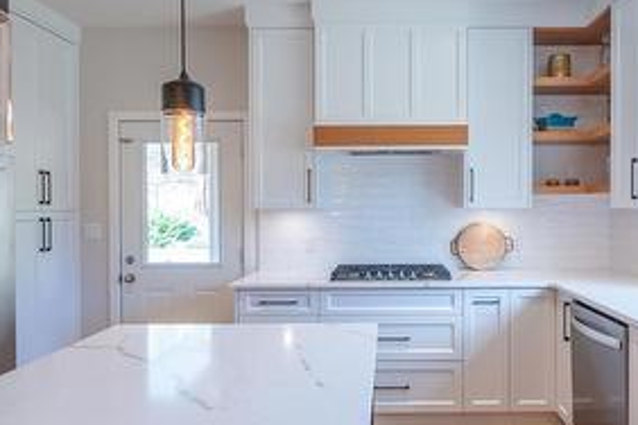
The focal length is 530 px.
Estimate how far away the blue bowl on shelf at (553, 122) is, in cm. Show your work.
Endpoints: (534, 122), (578, 119)
Real span ≈ 28.5 cm
Apparent span = √((578 - 534)² + (122 - 119)²) = 44 px
Distance = focal length · real span / apparent span = 530 · 28.5 / 44 = 343.3 cm
